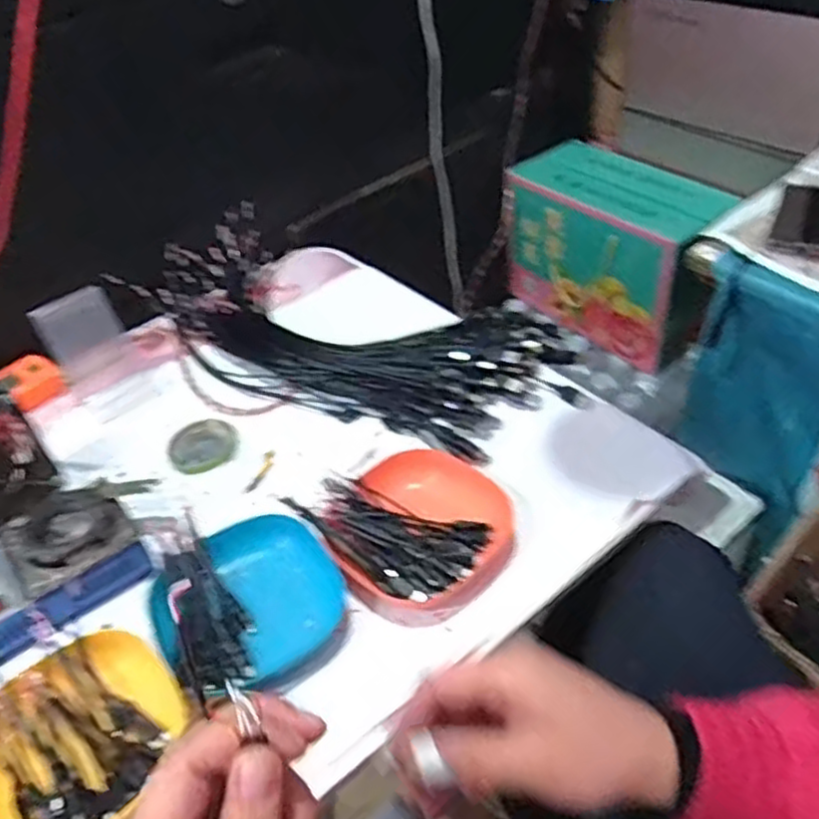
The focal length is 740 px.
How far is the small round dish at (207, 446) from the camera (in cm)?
72.7
